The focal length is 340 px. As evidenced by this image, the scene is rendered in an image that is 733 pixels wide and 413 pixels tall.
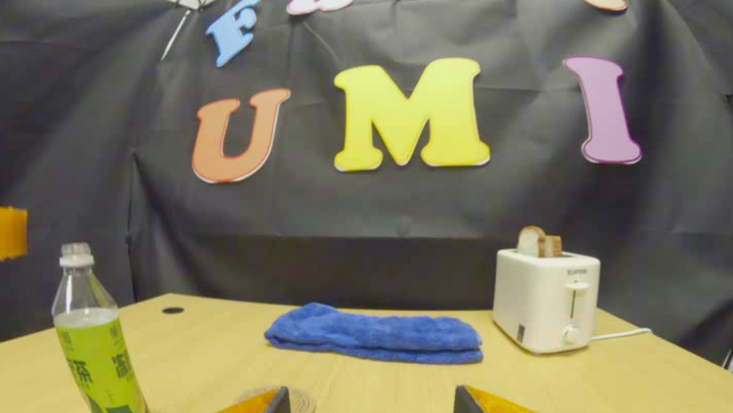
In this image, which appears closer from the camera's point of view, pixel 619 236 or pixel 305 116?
pixel 619 236

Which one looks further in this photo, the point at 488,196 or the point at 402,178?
the point at 402,178

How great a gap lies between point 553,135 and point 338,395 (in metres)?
0.683

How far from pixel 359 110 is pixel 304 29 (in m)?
0.443

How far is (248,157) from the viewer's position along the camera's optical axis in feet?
2.768

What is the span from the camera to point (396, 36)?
80.3 centimetres

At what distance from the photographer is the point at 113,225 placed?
0.850 m

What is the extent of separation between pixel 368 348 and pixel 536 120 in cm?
62.7

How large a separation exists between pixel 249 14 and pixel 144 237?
0.998 m

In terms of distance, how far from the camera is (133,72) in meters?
0.945

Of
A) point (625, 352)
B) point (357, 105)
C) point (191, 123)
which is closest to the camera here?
point (625, 352)

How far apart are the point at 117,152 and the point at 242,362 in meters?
0.963

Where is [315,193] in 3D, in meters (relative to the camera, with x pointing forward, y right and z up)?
(0.767, -0.120, 0.036)

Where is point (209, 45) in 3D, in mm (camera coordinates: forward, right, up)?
(1028, -602, 733)

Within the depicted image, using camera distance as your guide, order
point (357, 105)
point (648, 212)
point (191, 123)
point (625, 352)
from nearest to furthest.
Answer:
1. point (625, 352)
2. point (648, 212)
3. point (357, 105)
4. point (191, 123)

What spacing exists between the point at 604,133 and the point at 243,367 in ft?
2.765

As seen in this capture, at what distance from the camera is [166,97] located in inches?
39.81

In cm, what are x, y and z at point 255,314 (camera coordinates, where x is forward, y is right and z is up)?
(66.3, -25.1, -26.6)

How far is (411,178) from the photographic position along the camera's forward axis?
71.3cm

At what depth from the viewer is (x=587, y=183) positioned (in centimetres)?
58.3

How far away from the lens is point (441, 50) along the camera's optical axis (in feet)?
2.478

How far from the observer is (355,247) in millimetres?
718
